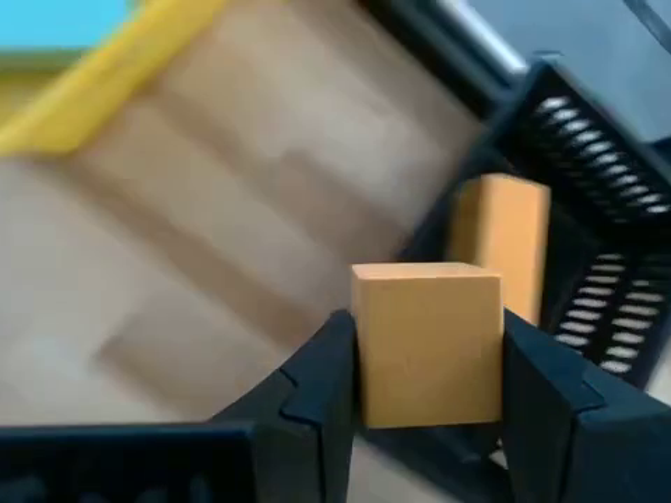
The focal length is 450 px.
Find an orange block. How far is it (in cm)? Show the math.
Location: (427, 306)
Edge pixels: (359, 346), (500, 343)
Size in the image = sqrt((500 - 359)^2 + (346 - 343)^2) = 141 px
Real size ≈ 2.8 cm
Distance from the camera = focal length * real size / size in the image = 450 * 2.8 / 141 = 8.9 cm
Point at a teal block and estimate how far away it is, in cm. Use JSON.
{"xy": [3, 34], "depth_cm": 14.5}
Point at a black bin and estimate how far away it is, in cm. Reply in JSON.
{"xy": [635, 231], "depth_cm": 21.5}
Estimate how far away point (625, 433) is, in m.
0.053
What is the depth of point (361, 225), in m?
0.200
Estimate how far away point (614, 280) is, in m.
0.213
